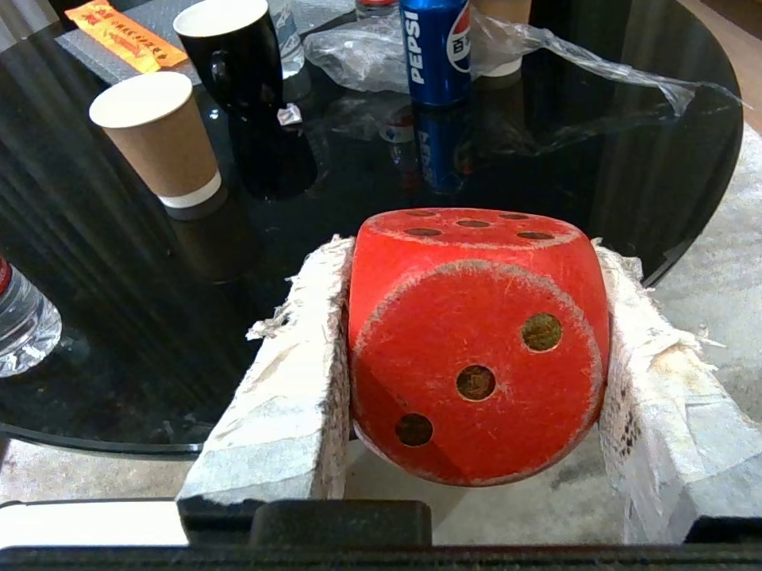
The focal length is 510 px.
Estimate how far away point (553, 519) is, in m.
0.67
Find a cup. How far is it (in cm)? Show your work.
Location: (222, 26)
Opposite edges: (197, 73), (278, 50)
Size in pixels = sqrt((278 - 197)^2 + (73 - 50)^2) = 84 px
True size ≈ 8.1 cm
Depth = focal length * true size / size in pixels = 510 * 8.1 / 84 = 49.2 cm
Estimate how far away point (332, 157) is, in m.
0.49
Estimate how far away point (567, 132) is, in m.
0.49
